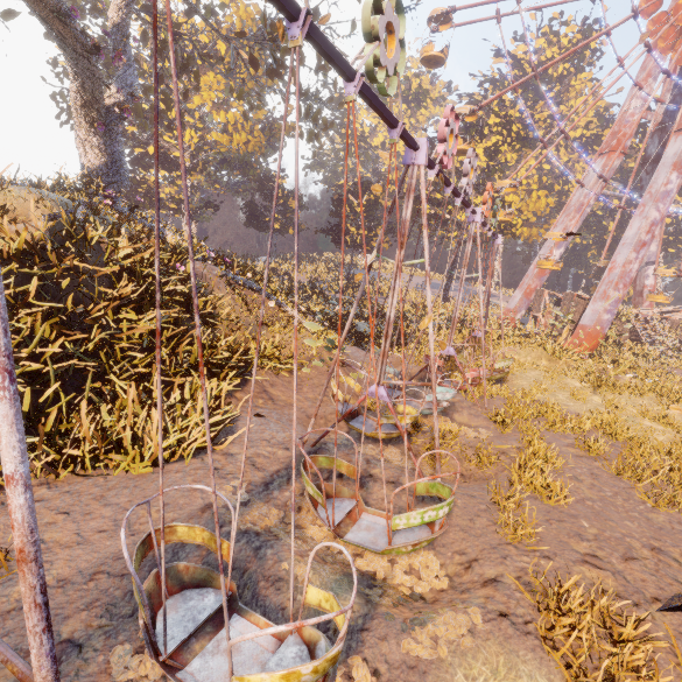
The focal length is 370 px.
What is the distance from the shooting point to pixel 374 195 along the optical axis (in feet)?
136

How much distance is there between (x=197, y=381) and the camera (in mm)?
9526

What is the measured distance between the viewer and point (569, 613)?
4.58m

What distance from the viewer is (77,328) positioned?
8098 millimetres

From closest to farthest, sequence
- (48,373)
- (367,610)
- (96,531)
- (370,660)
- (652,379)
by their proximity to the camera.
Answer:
(370,660) → (367,610) → (96,531) → (48,373) → (652,379)

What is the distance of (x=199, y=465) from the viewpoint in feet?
22.7

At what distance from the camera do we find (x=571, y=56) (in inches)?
2035

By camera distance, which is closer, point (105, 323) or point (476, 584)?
point (476, 584)

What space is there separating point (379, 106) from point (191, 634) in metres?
6.47

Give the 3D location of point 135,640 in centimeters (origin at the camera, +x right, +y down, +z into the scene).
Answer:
(-226, 330, 413)

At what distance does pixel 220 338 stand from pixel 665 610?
10531mm

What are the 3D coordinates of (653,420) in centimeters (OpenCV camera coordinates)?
(1125, 285, 1347)

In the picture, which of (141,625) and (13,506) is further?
(141,625)

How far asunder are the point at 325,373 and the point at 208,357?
15.6 ft

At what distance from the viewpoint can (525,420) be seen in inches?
460

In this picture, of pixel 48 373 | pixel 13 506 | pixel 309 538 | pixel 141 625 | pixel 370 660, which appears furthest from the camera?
pixel 48 373

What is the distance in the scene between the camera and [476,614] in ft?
15.2

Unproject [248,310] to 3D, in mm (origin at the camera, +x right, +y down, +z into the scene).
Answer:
(-3337, -1103, 13494)

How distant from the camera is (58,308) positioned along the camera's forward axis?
792cm

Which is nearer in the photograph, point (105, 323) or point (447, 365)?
point (105, 323)

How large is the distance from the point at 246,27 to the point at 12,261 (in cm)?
4389

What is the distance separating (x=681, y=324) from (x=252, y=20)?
1865 inches

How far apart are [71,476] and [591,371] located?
774 inches
